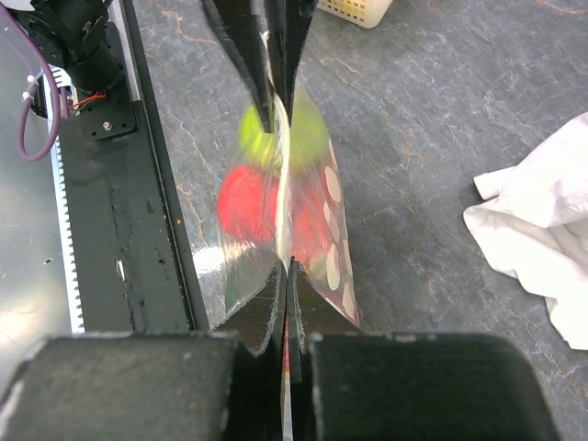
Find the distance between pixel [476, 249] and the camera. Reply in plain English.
Somewhere near 0.422 metres.

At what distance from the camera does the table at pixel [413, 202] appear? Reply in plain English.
About 0.442 metres.

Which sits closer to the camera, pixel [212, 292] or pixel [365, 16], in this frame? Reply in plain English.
Pixel [212, 292] is nearer.

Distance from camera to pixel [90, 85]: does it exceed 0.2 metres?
yes

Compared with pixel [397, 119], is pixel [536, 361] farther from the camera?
no

